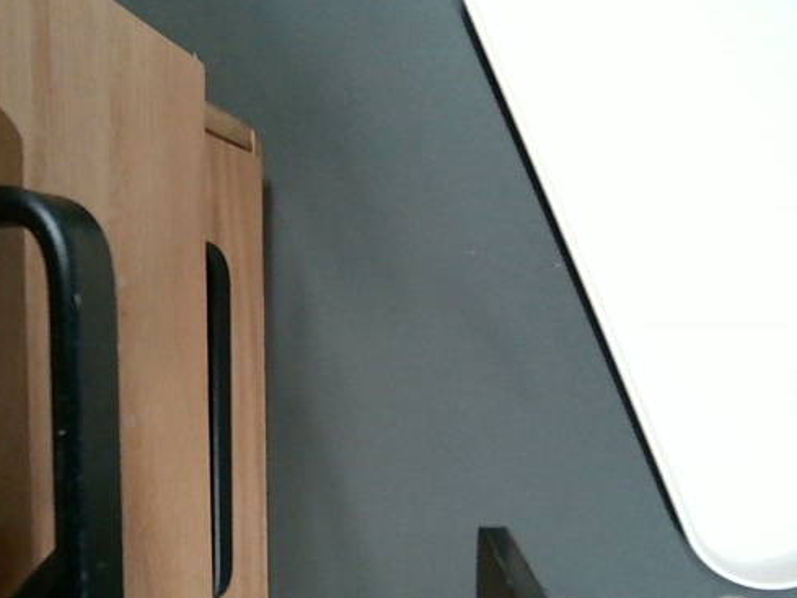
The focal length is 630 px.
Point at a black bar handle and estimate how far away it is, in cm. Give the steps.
Position in the image: (217, 274)
Edges: (217, 246), (224, 592)
Span in pixels = √((224 - 217)² + (592 - 246)²) = 346 px
True span ≈ 15.6 cm
Depth = focal length × true span / span in pixels = 630 × 15.6 / 346 = 28.4 cm
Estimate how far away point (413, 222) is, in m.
0.373
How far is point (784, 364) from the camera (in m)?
0.315
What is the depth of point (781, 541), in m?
0.320
